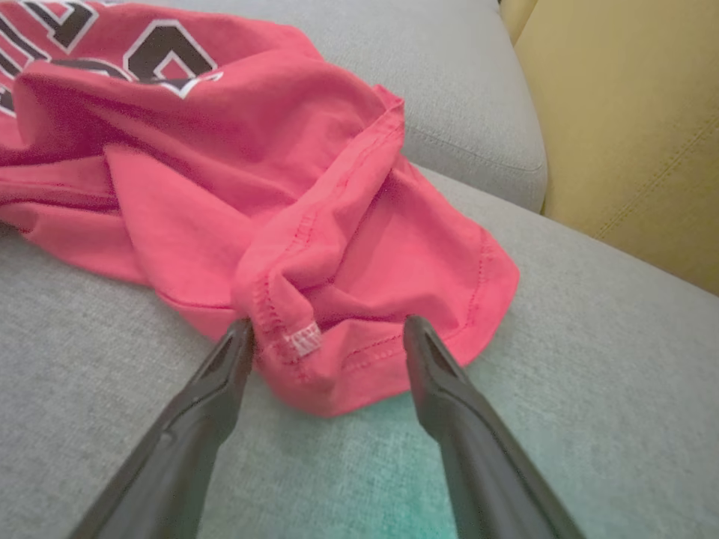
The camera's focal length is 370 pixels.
- the garment at pixel (218,150) observed depth: 16.1 cm
- distance from camera to the surface at (548,464): 12.4 cm
- estimated depth of the surface at (0,504): 7.1 cm
- range to the surface at (407,262): 16.7 cm
- depth to the surface at (491,124): 46.7 cm
- estimated 3D distance, the surface at (131,96) to the garment at pixel (218,150): 3.8 cm
- estimated depth of the surface at (41,149): 12.5 cm
